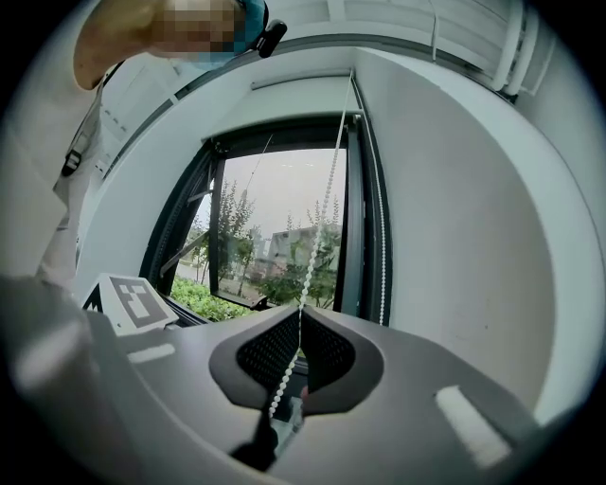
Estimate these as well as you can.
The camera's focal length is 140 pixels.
> Is the point at column 214, row 199 at a shallower depth than the point at column 304, row 369?
A. No
B. Yes
A.
> The point at column 245, row 119 is how far from the camera?
A. 0.277 m
B. 0.485 m
B.
> Camera distance of the point at column 290, row 129?
A. 0.488 m
B. 0.159 m
C. 0.279 m
A.
> what is distance of the point at column 207, row 189 to the camera
A. 0.616 m
B. 0.904 m
A.
> Find the distance between the point at column 304, row 369 and the point at column 204, row 138.
A. 0.620 m
B. 0.921 m
B.
> So how far is the point at column 290, row 129 from the point at column 207, row 189?
A. 0.133 m
B. 0.485 m
C. 0.254 m
B.
> How much distance separates the camera from the point at column 220, row 180?
A. 0.306 m
B. 0.636 m
C. 2.741 m
D. 1.320 m
B.
> How far back from the lens is the point at column 204, row 138?
A. 0.348 m
B. 0.515 m
B.
